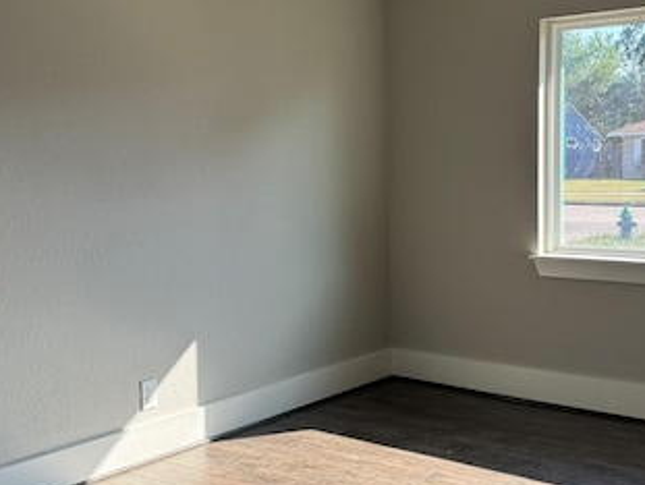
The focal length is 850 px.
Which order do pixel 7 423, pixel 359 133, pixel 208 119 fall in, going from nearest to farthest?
pixel 7 423, pixel 208 119, pixel 359 133

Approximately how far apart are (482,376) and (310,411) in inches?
37.6

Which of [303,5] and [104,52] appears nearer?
[104,52]

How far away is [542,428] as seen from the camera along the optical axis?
12.8 feet

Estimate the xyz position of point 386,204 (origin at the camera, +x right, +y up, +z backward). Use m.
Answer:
(0.38, 0.22, -4.89)

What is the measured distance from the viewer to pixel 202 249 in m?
3.95

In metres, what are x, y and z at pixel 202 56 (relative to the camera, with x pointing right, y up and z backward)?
(-0.52, 0.83, -3.90)

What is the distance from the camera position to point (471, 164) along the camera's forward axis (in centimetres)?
448

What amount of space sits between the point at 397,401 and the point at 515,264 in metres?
0.96

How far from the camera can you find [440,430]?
3962mm

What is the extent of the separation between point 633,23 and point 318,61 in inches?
62.7

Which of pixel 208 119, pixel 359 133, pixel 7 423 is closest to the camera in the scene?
pixel 7 423

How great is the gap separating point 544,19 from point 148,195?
2085 mm

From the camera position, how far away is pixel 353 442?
152 inches

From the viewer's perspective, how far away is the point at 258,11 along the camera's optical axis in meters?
4.11

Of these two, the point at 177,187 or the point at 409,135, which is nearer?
the point at 177,187

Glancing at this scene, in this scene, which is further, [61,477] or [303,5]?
[303,5]

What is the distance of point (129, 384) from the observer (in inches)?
146

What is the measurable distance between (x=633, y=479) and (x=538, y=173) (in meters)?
1.65

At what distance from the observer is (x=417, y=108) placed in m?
4.70

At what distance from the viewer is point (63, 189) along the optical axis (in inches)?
137

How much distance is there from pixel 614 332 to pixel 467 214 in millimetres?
1026

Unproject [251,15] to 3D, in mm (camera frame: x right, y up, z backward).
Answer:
(-321, 1071, -4091)
